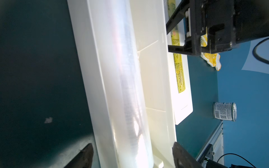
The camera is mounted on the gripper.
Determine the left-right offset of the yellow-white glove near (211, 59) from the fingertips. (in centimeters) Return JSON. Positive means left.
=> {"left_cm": -30.4}
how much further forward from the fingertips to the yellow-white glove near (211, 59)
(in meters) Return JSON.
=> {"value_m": 0.311}
